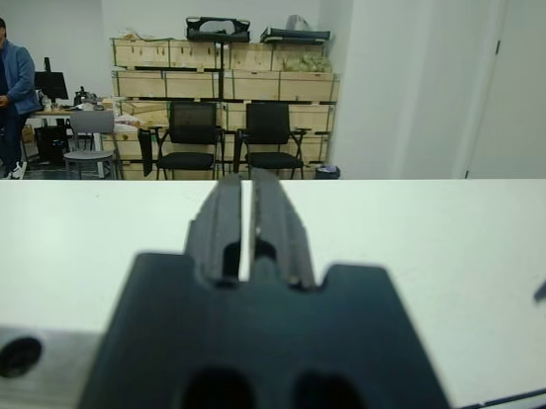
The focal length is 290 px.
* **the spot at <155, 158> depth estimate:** 225 centimetres
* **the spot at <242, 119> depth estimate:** 271 centimetres
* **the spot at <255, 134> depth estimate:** 254 centimetres
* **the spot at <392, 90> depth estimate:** 249 centimetres
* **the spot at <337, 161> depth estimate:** 268 centimetres
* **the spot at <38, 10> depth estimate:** 318 centimetres
